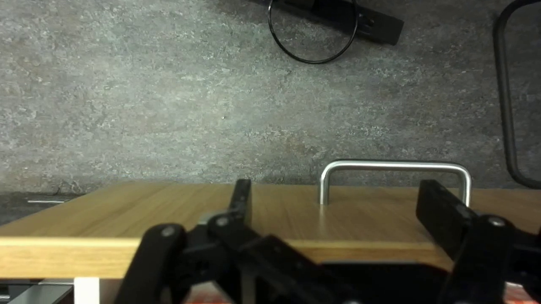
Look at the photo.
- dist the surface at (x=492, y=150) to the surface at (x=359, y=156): 43 centimetres
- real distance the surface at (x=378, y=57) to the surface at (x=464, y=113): 33 centimetres
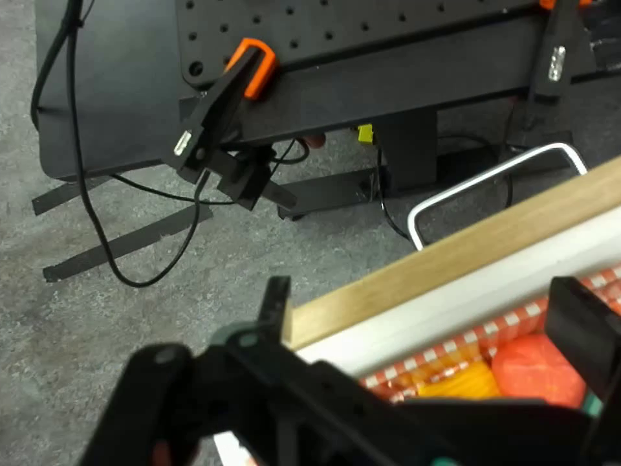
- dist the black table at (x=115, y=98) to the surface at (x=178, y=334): 85 centimetres
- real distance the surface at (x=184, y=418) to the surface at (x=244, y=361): 2 centimetres
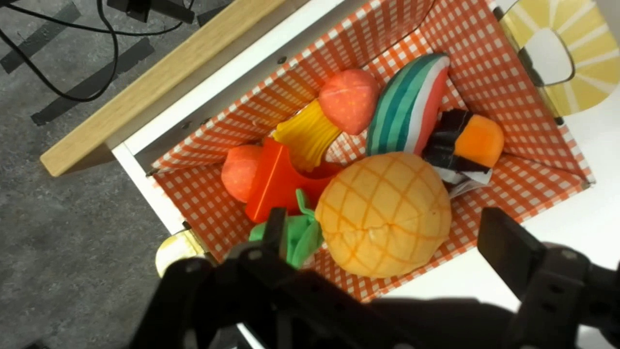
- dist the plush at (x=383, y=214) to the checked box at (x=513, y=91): 13 centimetres
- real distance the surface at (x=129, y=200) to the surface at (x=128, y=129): 106 centimetres
